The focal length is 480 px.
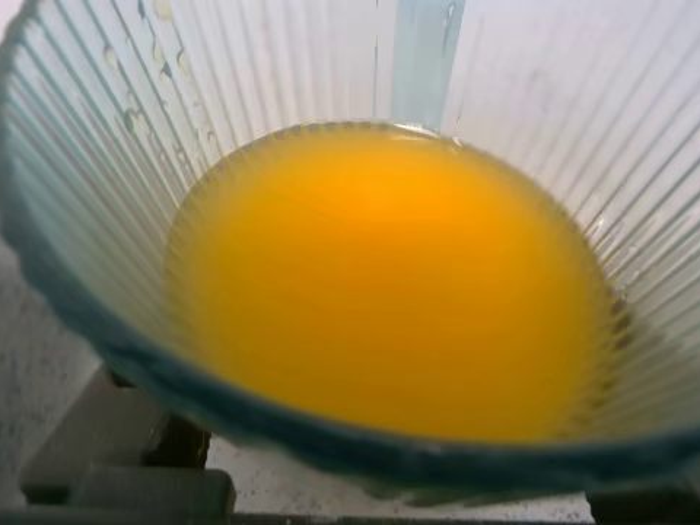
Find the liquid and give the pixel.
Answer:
(382, 277)

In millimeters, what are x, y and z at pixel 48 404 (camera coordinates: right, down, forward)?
(-134, 63, 206)

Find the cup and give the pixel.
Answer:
[362, 250]

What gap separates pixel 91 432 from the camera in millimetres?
70

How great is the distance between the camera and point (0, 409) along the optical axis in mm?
201

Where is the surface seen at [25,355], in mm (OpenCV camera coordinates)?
(-152, 43, 217)

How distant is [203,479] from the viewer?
64 millimetres

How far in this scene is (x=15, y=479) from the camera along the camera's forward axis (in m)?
0.186

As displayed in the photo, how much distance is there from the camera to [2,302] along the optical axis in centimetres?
23.1

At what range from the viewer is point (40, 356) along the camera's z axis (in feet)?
0.717

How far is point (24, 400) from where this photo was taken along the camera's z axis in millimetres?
205

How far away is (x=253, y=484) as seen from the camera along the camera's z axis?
0.651 feet
